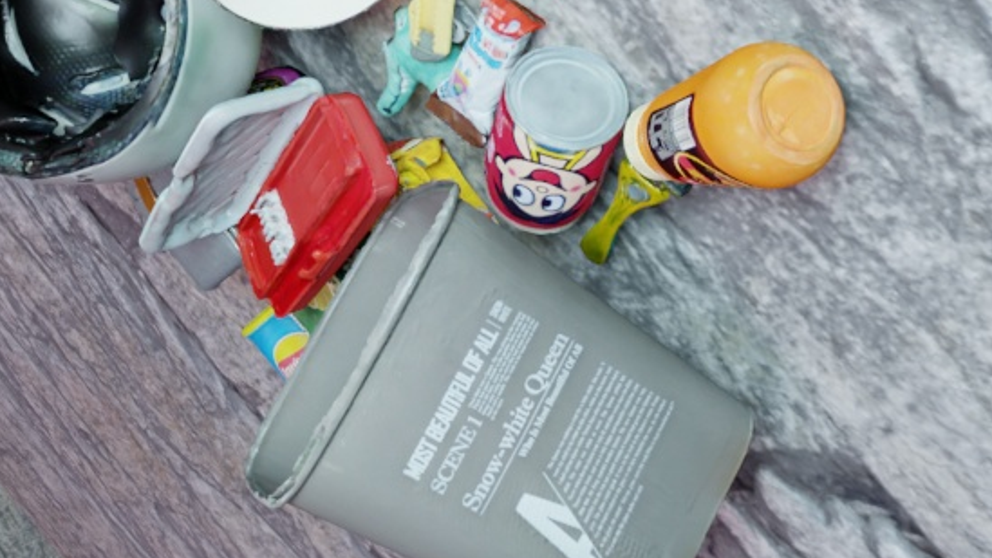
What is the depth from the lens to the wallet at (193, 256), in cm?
119.7
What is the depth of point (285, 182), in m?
0.983
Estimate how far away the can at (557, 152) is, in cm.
89.0
